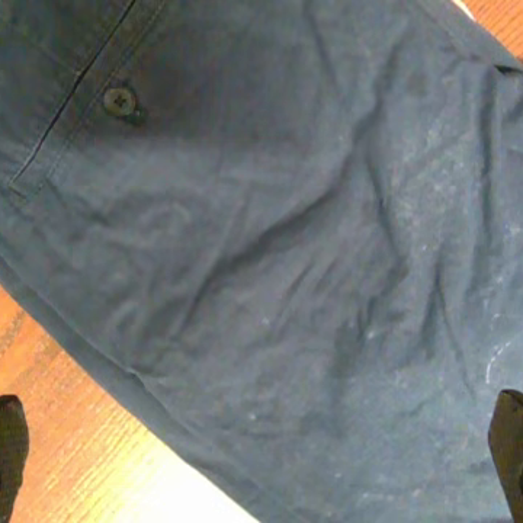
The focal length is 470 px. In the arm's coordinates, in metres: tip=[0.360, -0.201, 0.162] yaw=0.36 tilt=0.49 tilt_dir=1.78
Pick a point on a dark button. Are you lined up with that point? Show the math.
Dark button: pixel (118, 95)
Where the gripper would land: (231, 342)
Gap right in the picture ≈ -0.058 m
Gap up in the picture ≈ 0.124 m
Picture right, in the arm's axes = (cos(yaw), sin(yaw)) = (cos(0.36), sin(0.36)) = (0.936, 0.352)
Picture up, in the arm's axes = (-sin(yaw), cos(yaw)) = (-0.352, 0.936)
Move = gap right × picture right + gap up × picture up = -0.058 × (0.936, 0.352) + 0.124 × (-0.352, 0.936) = (-0.098, 0.096) m
Target = tip + move = (0.360, -0.201) + (-0.098, 0.096) = (0.262, -0.105) m
Length of the move = √((-0.098)² + 0.096²) = 0.137 m
Lined up (within 0.02 m)? 0.137 ≥ 0.02, so no
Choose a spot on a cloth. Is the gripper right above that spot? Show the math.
Cloth: pixel (334, 230)
Where the gripper would land: (231, 342)
Gap right in the picture ≈ 0.053 m
Gap up in the picture ≈ 0.059 m
Picture right, in the arm's axes = (cos(yaw), sin(yaw)) = (cos(0.36), sin(0.36)) = (0.936, 0.352)
Picture up, in the arm's axes = (-sin(yaw), cos(yaw)) = (-0.352, 0.936)
Move = gap right × picture right + gap up × picture up = 0.053 × (0.936, 0.352) + 0.059 × (-0.352, 0.936) = (0.029, 0.074) m
Target = tip + move = (0.360, -0.201) + (0.029, 0.074) = (0.389, -0.127) m
Length of the move = √(0.029² + 0.074²) = 0.079 m
Lined up (within 0.02 m)? 0.079 ≥ 0.02, so no
